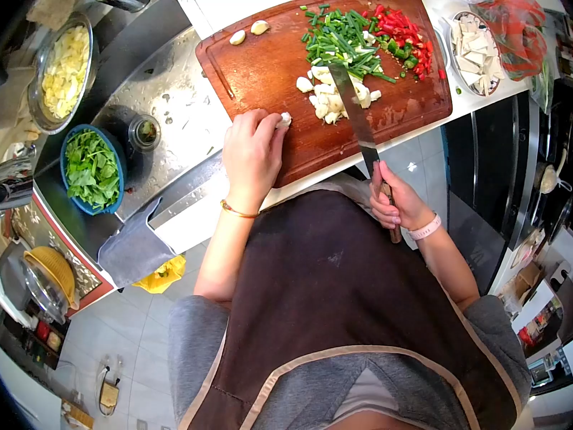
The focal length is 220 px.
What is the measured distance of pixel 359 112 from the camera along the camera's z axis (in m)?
0.315

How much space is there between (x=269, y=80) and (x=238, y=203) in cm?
18.3

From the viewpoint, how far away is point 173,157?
0.544 m

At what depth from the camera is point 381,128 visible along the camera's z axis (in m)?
0.331

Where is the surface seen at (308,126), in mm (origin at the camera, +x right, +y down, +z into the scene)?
(33, -136, 322)

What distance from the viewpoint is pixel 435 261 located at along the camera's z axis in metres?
0.303

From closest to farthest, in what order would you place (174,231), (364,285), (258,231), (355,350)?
1. (355,350)
2. (364,285)
3. (258,231)
4. (174,231)

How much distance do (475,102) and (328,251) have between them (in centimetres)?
49.4

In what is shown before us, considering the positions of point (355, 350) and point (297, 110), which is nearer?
point (355, 350)

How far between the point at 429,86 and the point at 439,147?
1.176m

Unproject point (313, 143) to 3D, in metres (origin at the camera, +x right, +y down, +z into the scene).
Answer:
(0.043, -0.114, 0.340)

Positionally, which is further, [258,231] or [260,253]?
[258,231]

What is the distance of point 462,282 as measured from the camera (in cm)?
26.5

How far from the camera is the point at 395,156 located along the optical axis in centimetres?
131.1

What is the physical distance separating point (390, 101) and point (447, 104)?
143 millimetres

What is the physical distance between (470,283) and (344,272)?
0.790ft

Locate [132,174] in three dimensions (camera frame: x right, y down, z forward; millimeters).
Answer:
(-477, -123, 551)

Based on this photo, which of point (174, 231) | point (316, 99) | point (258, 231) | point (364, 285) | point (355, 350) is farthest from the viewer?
point (174, 231)

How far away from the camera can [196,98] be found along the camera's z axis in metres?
0.463

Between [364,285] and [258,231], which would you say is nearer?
[364,285]

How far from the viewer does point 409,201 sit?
301 millimetres

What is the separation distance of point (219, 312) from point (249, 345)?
9.7 centimetres

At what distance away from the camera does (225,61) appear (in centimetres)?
25.4
